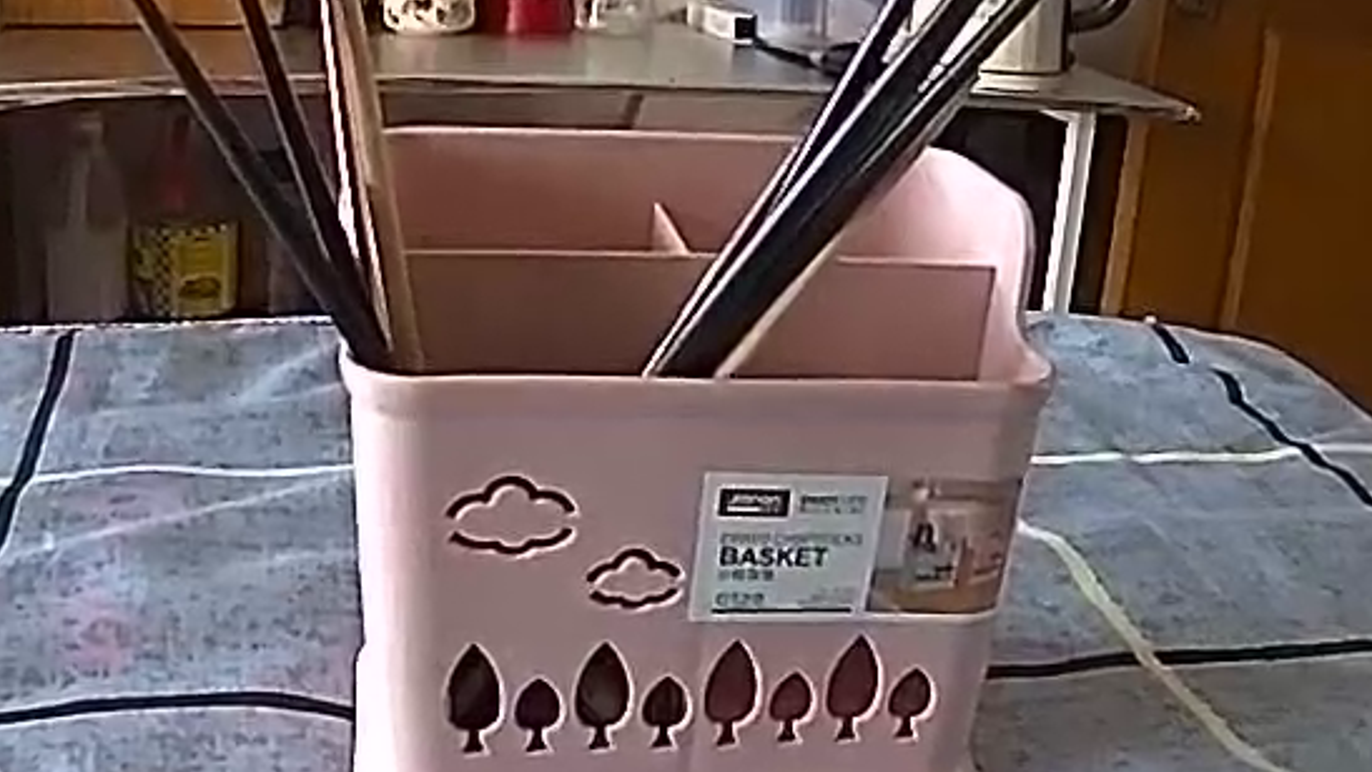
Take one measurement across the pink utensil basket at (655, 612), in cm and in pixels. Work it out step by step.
Real span ~ 13.8 cm
Edges: (357, 488), (1019, 488)
Span in pixels = 1019 - 357 = 662 px
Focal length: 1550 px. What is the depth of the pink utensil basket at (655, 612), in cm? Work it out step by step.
Depth = focal length * real span / span in pixels = 1550 * 13.8 / 662 = 32.3 cm
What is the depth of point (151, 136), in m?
1.461
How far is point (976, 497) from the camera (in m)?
0.323
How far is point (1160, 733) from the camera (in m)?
0.397
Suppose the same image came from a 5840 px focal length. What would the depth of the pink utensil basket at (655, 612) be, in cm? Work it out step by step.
Depth = focal length * real span / span in pixels = 5840 * 13.8 / 662 = 121.7 cm
